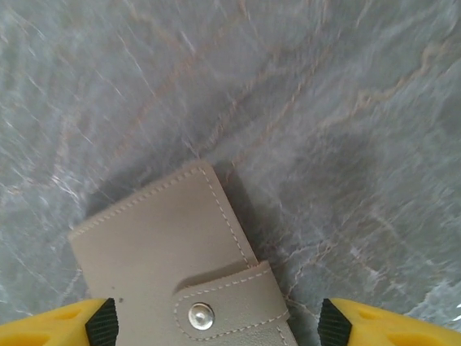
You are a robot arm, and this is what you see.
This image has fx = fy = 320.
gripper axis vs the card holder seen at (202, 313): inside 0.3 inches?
No.
